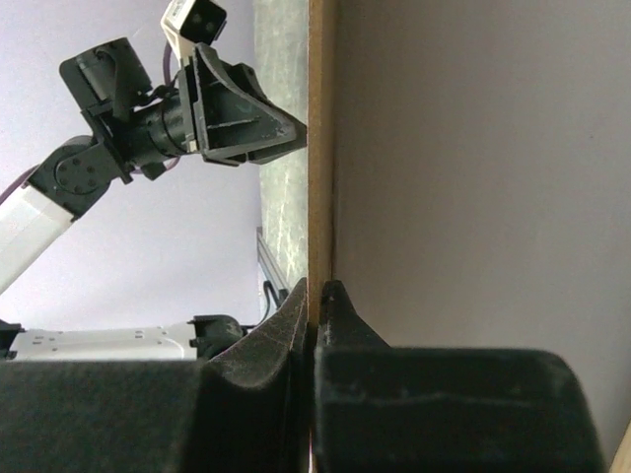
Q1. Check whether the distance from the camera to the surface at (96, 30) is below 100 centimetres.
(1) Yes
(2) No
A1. 1

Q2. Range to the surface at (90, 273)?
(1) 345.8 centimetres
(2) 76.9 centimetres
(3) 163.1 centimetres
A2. 2

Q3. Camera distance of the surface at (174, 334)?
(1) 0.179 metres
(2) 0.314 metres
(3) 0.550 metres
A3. 3

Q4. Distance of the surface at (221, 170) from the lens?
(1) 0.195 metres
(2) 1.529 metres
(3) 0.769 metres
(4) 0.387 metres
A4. 3

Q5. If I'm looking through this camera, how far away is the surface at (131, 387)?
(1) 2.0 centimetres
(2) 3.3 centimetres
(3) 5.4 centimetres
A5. 2

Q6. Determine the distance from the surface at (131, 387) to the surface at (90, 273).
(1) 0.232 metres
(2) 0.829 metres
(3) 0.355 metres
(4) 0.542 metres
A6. 2

